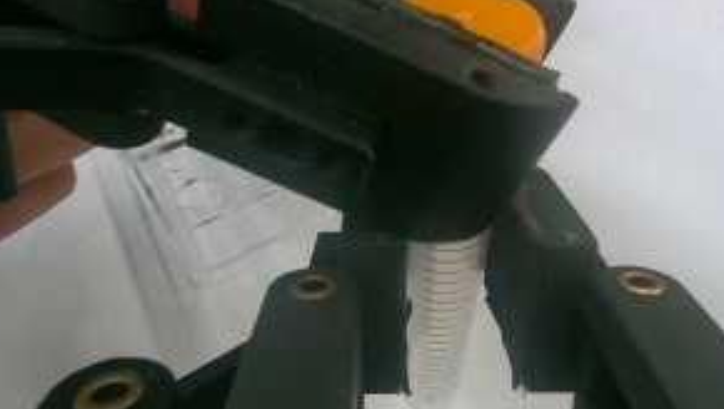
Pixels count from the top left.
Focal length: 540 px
Camera-to-surface at x=605, y=108 range? Reply in plain English. The estimated depth of the surface at x=605, y=108 from the camera is 26.5 centimeters.
Does the gap between the lens and the surface at x=245, y=315 exceed 32 centimeters? Nope.
How far back from the lens is the surface at x=520, y=303? Reply in plain English. Looking through the camera, the surface at x=520, y=303 is about 8.8 centimeters away.
Which is nearer to us in this shot, the surface at x=460, y=312 or the surface at x=113, y=195? Reply in plain English. Out of the surface at x=460, y=312 and the surface at x=113, y=195, closest to the camera is the surface at x=460, y=312.
How far is the surface at x=245, y=315 away from the surface at x=715, y=155? Reply in plain English. Going straight from the surface at x=245, y=315 to the surface at x=715, y=155 covers 21.8 centimeters.
The surface at x=605, y=135 is how far from the camera? Reply in plain English. The depth of the surface at x=605, y=135 is 25.2 centimeters.
Q: distance between the surface at x=460, y=312 and the surface at x=605, y=108? Reply in plain English. The direct distance between the surface at x=460, y=312 and the surface at x=605, y=108 works out to 19.9 centimeters.
In three-dimensional space, how far apart are the surface at x=520, y=303 and the surface at x=113, y=195? Reply in plain English. A straight line from the surface at x=520, y=303 to the surface at x=113, y=195 would be 22.3 centimeters long.
